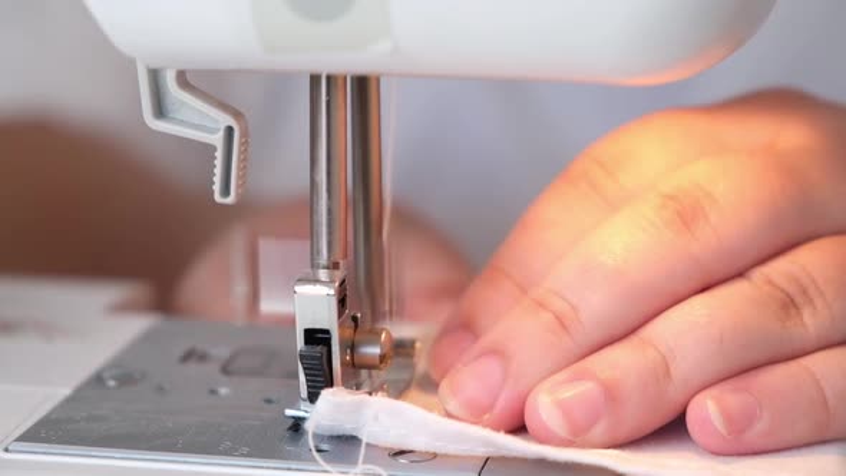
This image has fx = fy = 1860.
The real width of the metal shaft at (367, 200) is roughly 0.6 cm.
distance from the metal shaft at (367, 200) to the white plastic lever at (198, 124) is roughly 4.0 cm
